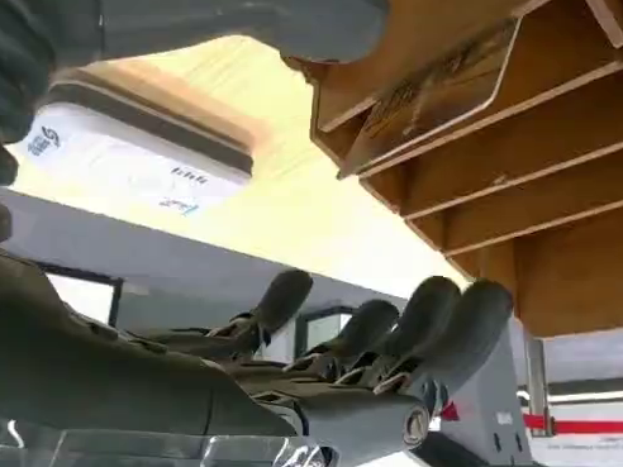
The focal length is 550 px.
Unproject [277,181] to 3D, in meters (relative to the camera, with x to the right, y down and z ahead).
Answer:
(-0.023, -0.037, 0.403)

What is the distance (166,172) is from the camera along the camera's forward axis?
1.145ft

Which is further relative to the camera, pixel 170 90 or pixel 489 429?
pixel 489 429

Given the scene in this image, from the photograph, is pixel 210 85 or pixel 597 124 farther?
pixel 210 85

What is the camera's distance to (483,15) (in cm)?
14.3

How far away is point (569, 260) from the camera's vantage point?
225 millimetres

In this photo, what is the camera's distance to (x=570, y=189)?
0.180 metres

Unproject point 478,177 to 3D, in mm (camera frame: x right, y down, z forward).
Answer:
(58, -19, 186)

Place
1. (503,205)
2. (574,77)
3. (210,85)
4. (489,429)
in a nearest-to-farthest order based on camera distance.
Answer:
(574,77)
(503,205)
(210,85)
(489,429)

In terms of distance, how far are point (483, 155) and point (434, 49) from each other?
4.8cm

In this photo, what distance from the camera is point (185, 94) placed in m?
0.317

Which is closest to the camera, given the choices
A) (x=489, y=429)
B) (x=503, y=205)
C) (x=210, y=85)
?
(x=503, y=205)

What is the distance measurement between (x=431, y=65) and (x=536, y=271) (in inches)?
4.82

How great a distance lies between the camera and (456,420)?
142.0 centimetres

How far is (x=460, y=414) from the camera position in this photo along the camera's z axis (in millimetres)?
1419

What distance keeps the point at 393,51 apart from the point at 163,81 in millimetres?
175

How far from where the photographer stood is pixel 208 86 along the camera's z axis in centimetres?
31.1

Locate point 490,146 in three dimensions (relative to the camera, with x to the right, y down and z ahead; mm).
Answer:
(63, -31, 186)

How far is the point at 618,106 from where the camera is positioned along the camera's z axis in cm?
15.2

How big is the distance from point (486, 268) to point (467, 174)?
59 mm

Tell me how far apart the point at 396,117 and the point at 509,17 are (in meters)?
0.039

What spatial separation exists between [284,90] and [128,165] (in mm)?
107

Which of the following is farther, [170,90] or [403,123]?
[170,90]
